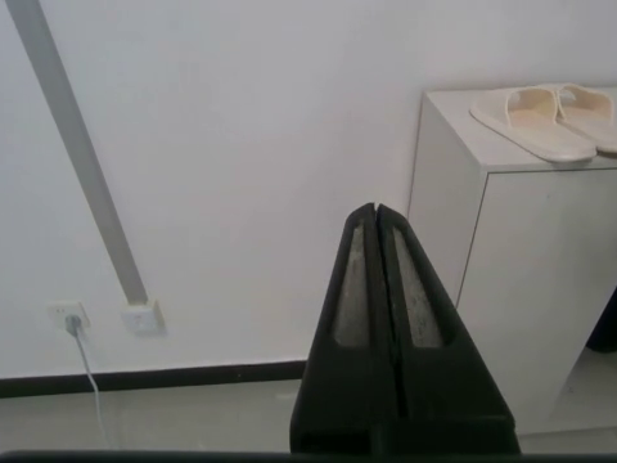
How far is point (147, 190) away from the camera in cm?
66.7

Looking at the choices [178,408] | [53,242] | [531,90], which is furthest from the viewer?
[178,408]

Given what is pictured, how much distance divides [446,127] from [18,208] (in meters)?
0.65

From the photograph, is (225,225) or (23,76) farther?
(225,225)

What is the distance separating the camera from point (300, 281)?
78.2 centimetres

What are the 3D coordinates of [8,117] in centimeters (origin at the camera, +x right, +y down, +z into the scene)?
(-41.3, -15.7, 60.0)

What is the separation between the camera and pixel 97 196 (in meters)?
0.66

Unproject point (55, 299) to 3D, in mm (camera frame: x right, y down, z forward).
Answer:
(-452, 121, 771)

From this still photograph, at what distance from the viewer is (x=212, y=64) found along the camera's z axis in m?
0.58

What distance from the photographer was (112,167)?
645 mm

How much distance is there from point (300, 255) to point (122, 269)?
11.92 inches

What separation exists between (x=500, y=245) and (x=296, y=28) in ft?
1.26

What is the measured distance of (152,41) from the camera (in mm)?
559

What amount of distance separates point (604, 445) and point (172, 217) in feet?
3.19

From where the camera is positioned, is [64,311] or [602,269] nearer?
[602,269]

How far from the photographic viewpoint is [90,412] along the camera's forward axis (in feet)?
2.89

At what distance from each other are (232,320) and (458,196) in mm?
526

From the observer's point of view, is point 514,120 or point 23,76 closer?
point 514,120

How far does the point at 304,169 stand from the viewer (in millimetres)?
663

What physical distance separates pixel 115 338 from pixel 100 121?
1.437 ft

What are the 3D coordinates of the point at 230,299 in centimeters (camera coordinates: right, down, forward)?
(-14.7, 12.8, 79.5)

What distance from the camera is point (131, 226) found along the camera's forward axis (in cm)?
70.0

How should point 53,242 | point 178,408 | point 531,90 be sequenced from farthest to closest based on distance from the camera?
point 178,408, point 53,242, point 531,90
